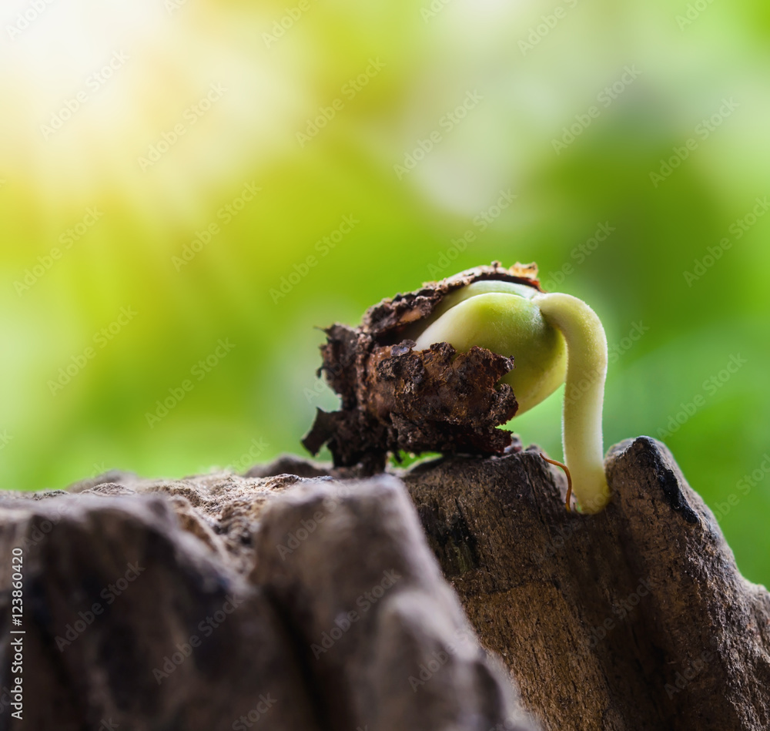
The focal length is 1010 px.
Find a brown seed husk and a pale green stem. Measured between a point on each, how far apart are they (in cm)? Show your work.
Brown seed husk: at (413, 383), depth ≈ 9.8 cm
Pale green stem: at (582, 395), depth ≈ 10.0 cm
Difference across the image ≈ 1.7 cm
Depth difference = 10.0 - 9.8 = 0.2 cm
Distance = √(difference across the image² + depth difference²) = √(1.7² + 0.2²) = 1.7 cm
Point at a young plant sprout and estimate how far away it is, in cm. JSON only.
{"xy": [467, 375], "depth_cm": 9.6}
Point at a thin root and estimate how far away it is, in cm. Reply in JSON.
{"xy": [567, 478], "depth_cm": 10.2}
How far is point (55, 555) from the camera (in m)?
0.07
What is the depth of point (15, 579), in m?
0.07
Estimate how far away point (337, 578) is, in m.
0.07
